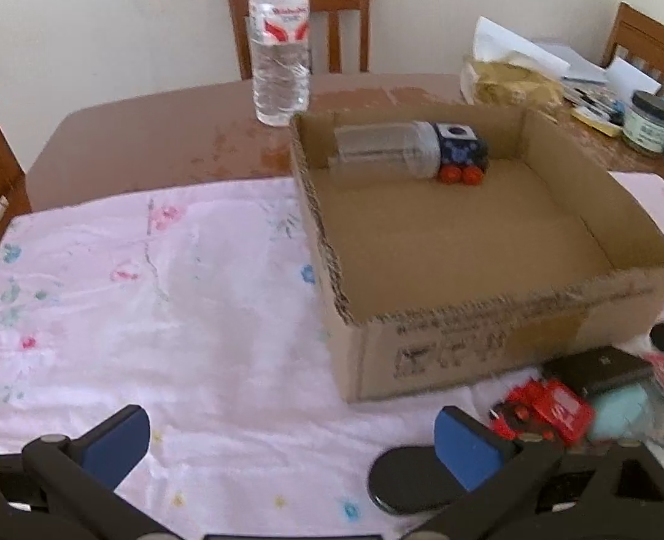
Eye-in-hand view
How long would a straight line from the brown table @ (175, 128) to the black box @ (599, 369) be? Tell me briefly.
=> It comes to 20.2 in.
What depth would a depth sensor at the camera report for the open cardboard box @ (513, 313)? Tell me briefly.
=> Somewhere near 9.0 in.
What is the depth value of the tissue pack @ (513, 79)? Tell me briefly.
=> 21.3 in from the camera.
